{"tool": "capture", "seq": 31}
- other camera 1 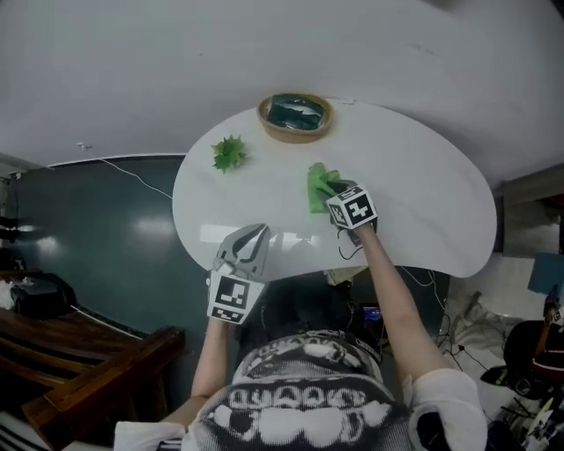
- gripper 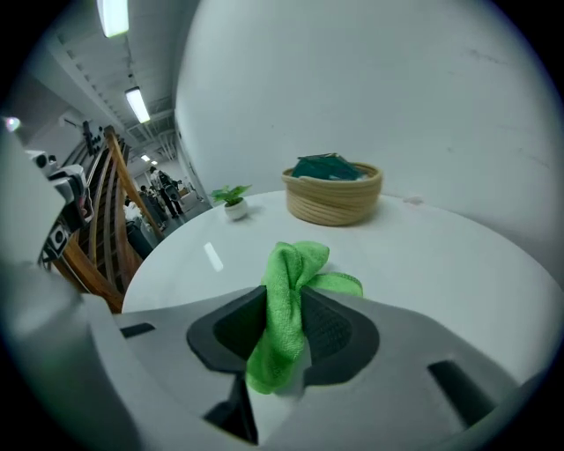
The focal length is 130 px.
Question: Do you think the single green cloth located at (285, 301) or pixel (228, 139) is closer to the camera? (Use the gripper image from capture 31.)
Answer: single green cloth located at (285, 301)

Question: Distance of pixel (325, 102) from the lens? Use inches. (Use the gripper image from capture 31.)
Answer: 10.3

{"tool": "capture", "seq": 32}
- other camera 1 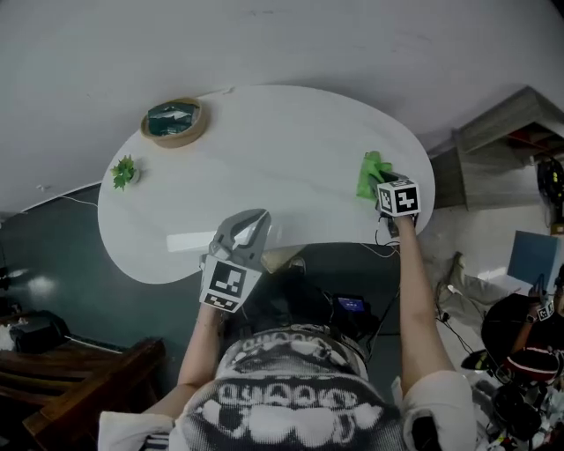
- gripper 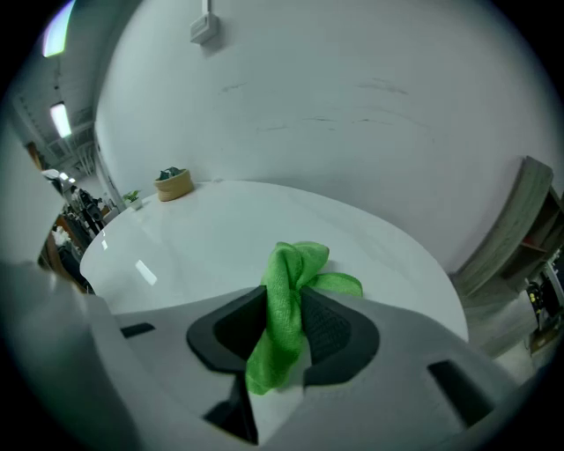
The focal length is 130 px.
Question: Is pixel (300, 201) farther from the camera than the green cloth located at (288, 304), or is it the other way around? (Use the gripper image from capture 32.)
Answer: pixel (300, 201)

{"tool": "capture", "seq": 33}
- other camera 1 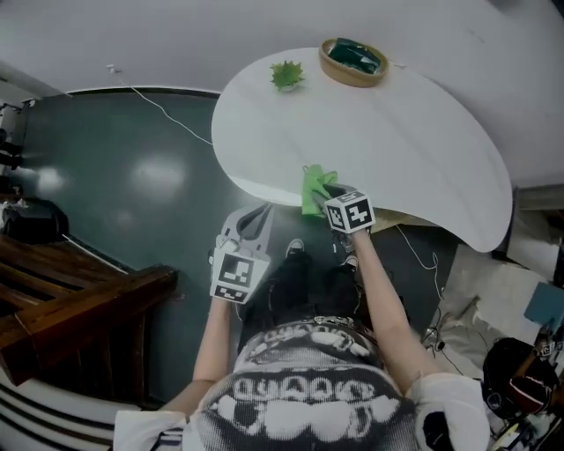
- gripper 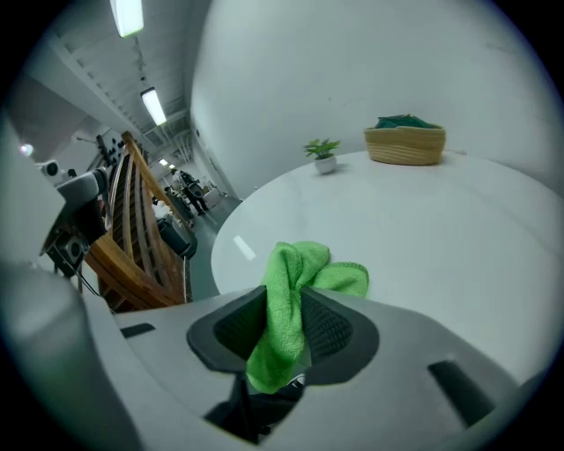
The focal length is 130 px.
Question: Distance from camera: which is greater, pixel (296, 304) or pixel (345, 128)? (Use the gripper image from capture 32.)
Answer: pixel (345, 128)

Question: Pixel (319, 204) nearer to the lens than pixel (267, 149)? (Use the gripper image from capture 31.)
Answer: Yes

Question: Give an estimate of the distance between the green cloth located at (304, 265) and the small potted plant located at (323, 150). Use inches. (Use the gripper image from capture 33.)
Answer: 12.1

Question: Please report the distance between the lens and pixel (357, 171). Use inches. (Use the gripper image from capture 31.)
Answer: 8.5

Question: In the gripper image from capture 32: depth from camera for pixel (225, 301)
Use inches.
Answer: 3.0

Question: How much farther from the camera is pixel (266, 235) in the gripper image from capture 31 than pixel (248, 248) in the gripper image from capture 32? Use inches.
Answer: 2.0

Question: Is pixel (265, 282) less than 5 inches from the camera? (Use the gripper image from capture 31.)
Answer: Yes

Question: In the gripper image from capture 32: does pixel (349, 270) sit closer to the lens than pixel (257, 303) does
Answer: No

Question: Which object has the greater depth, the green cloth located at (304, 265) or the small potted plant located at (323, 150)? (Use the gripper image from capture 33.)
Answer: small potted plant

